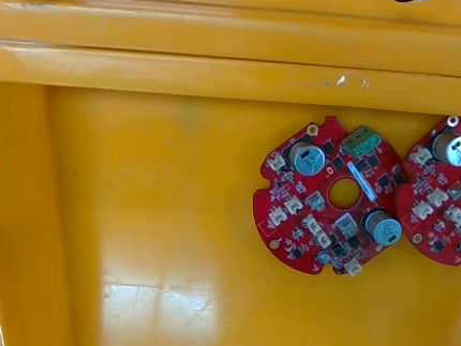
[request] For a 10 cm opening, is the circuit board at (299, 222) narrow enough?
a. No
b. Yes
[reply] b
